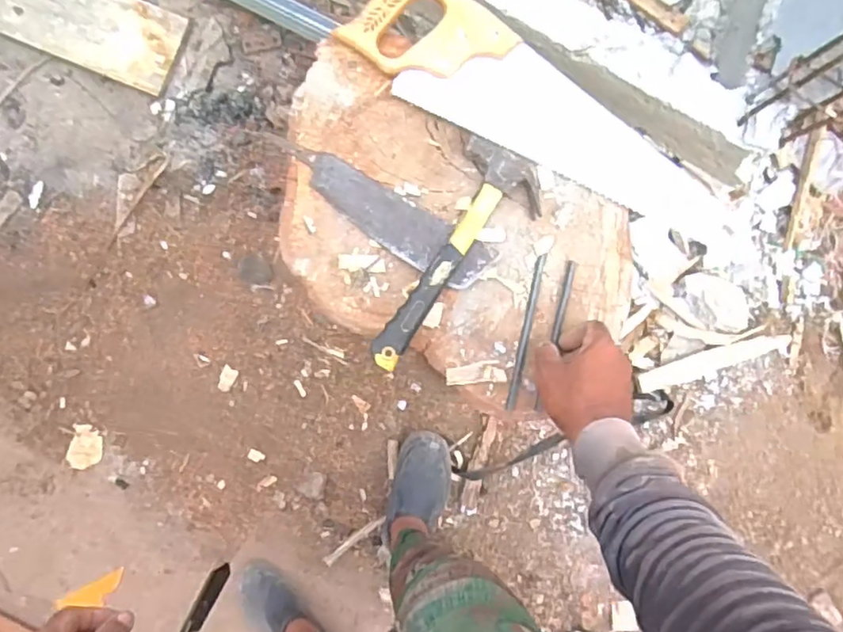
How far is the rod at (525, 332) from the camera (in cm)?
67.3
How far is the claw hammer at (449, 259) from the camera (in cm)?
64.8
